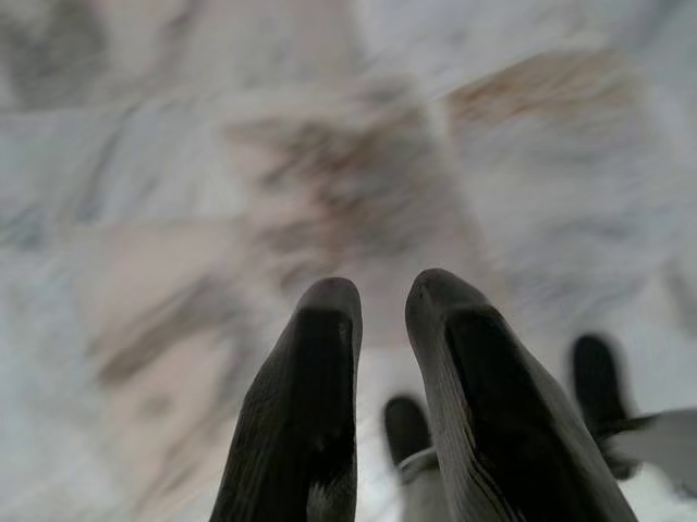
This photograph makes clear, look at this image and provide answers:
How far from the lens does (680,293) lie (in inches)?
24.96

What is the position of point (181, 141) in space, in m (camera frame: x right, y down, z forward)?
(-0.309, -0.217, 0.790)

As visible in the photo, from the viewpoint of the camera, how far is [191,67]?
0.81 m

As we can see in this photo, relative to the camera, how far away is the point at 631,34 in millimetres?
793

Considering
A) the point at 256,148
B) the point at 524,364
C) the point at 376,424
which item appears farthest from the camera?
the point at 256,148

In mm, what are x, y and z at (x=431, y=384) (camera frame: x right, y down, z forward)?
(14, 21, 77)

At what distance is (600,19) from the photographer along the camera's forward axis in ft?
2.60

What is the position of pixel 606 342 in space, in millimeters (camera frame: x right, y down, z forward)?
(357, 112, 620)

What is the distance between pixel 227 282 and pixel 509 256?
428mm

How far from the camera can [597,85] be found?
77.2 centimetres

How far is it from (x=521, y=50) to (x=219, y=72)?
538mm

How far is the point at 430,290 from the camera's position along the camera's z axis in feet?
0.28

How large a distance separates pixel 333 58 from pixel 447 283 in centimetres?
78.4

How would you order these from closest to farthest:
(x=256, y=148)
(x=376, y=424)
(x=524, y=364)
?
(x=524, y=364), (x=376, y=424), (x=256, y=148)

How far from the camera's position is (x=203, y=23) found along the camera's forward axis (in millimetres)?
814

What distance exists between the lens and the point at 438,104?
723mm

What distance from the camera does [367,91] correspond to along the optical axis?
753mm

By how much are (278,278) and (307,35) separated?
45.5 cm

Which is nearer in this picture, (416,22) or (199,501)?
(199,501)

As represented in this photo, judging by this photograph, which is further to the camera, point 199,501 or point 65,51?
point 65,51

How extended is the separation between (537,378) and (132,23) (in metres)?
1.00

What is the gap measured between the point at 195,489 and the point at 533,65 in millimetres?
865

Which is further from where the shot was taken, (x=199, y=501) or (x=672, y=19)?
(x=672, y=19)
